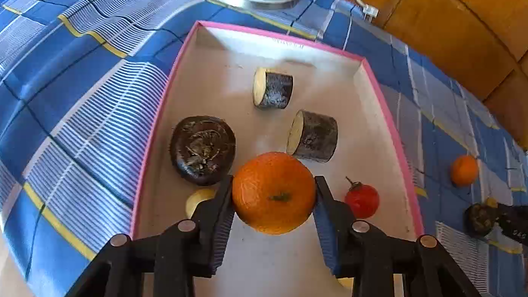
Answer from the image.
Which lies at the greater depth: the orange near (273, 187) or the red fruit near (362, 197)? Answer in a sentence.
As for the orange near (273, 187) and the red fruit near (362, 197), the farther away is the red fruit.

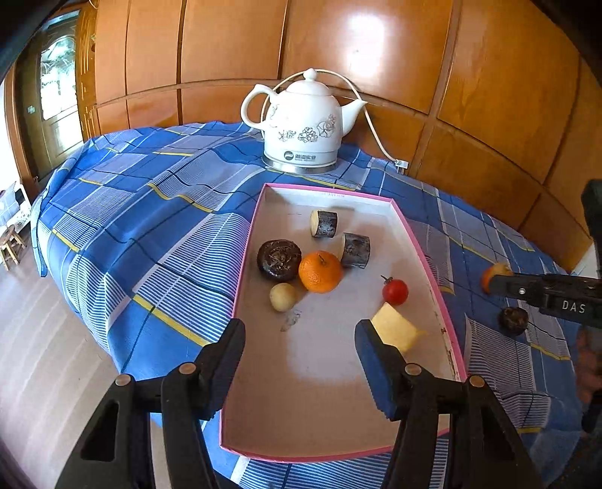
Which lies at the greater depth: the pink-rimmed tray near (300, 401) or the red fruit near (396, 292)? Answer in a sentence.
As for the pink-rimmed tray near (300, 401) and the red fruit near (396, 292), the farther away is the red fruit.

